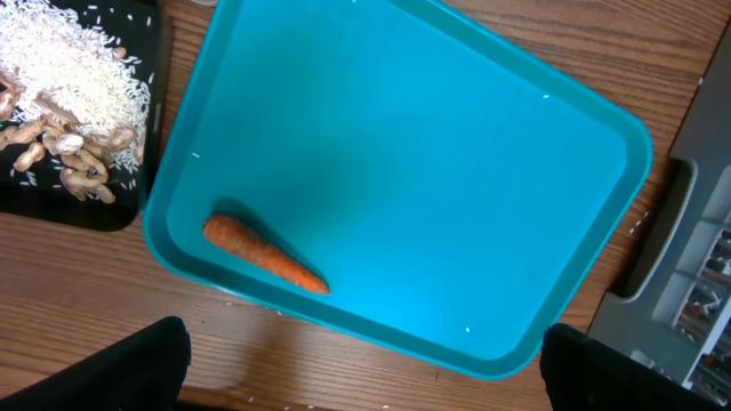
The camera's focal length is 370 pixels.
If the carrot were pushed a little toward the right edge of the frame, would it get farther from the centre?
no

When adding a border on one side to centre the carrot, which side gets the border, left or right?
left

